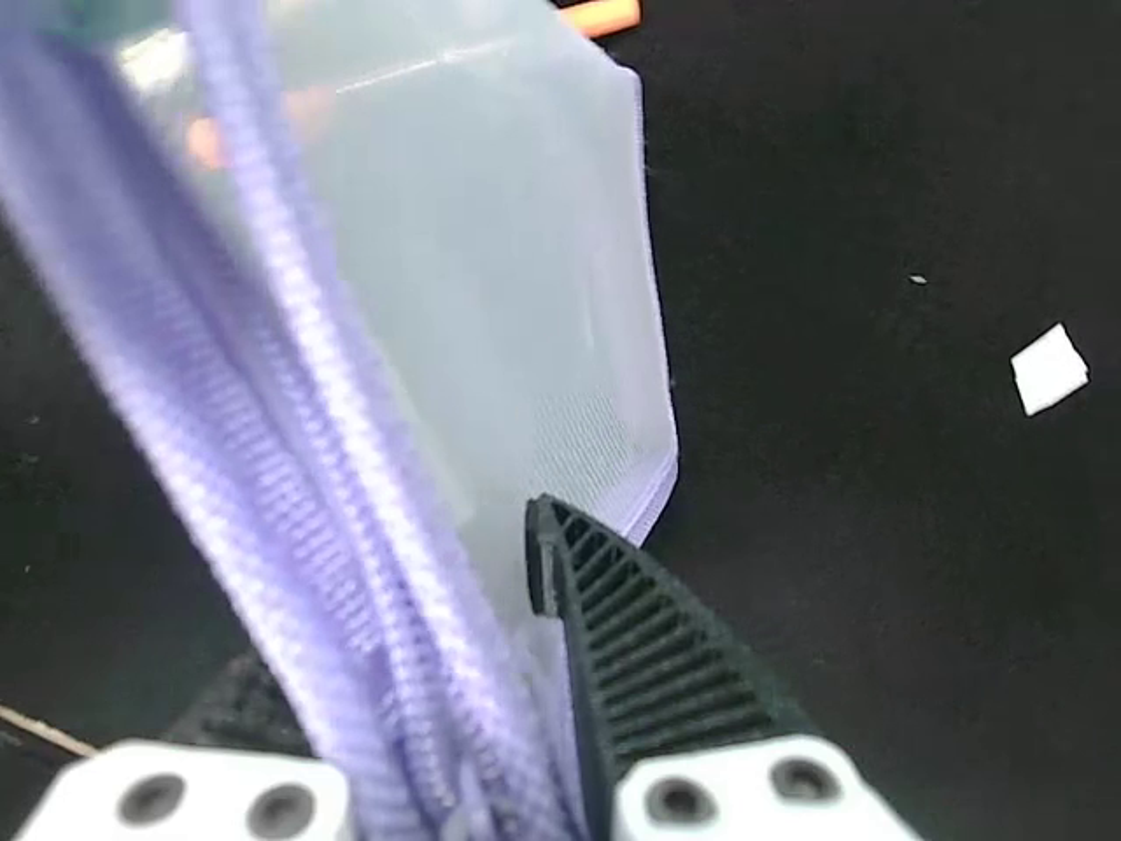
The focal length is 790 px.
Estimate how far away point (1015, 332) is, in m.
0.26
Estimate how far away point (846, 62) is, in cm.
24.8
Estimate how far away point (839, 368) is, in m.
0.26
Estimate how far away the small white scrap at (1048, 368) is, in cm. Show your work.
Physical size ≈ 2.4 cm
Opposite edges: (1017, 389), (1078, 349)
Apparent size = √((1078 - 1017)² + (389 - 349)²) = 73 px
Distance from the camera = focal length × physical size / apparent size = 790 × 2.4 / 73 = 26.0 cm
